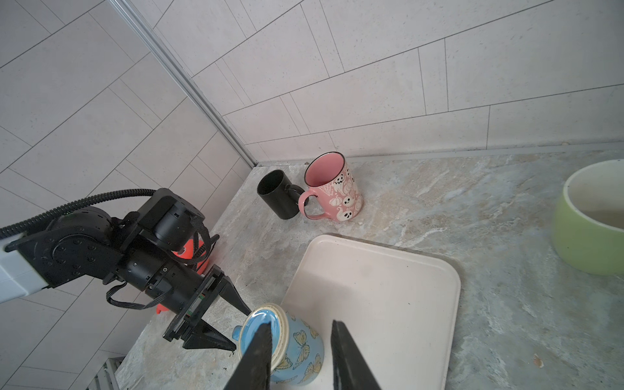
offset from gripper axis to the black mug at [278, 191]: 62 mm left; 115 mm down
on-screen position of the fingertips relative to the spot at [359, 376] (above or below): above
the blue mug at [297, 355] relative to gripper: 8 mm left; 208 mm down; 116 mm forward
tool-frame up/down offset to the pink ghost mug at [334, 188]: 68 mm down
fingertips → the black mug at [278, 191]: 437 mm
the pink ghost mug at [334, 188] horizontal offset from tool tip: 58 mm right
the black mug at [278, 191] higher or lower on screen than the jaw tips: higher
